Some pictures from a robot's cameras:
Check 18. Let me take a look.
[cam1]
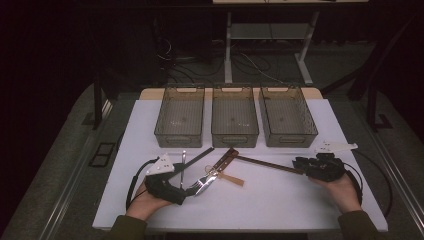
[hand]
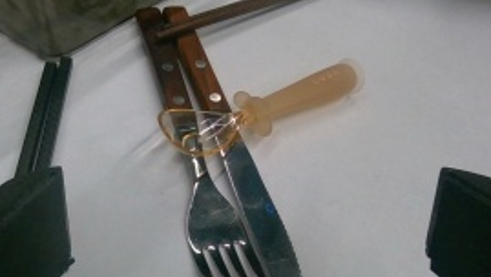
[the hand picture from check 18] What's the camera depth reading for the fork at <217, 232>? 15.8 centimetres
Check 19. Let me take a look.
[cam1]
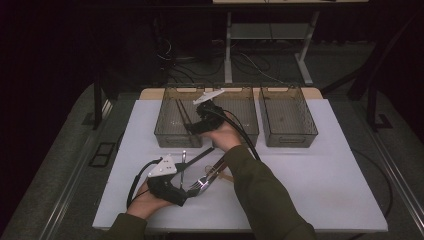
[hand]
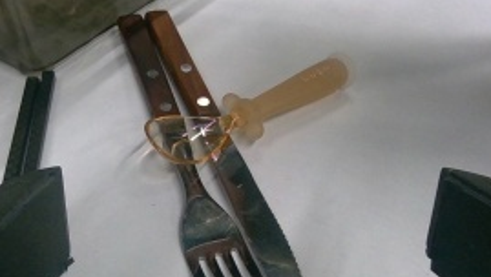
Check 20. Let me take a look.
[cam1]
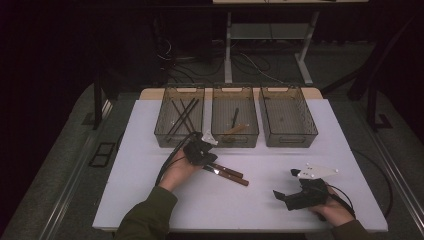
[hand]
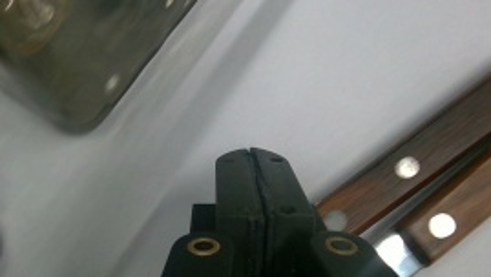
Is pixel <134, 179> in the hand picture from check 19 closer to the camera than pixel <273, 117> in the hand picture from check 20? no
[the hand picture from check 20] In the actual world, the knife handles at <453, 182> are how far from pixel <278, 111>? 5.4 centimetres
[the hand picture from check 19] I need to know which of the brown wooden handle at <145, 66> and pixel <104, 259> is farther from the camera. the brown wooden handle at <145, 66>
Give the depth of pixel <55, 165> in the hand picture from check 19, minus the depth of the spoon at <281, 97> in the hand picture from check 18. -3.8 centimetres
